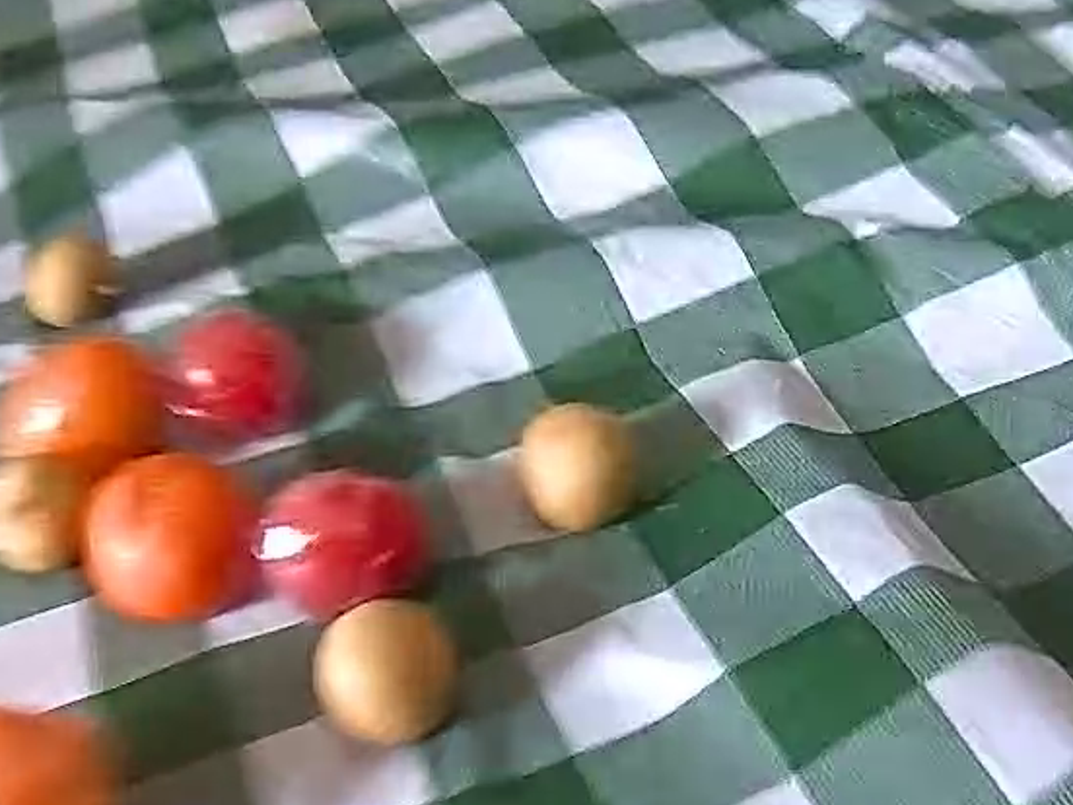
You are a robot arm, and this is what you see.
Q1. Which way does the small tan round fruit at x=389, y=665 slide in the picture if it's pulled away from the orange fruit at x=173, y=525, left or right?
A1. Right

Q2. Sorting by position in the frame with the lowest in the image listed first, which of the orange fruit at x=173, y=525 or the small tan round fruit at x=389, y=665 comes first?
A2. The small tan round fruit

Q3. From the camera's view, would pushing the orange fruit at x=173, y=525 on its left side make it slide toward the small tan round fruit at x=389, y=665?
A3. Yes

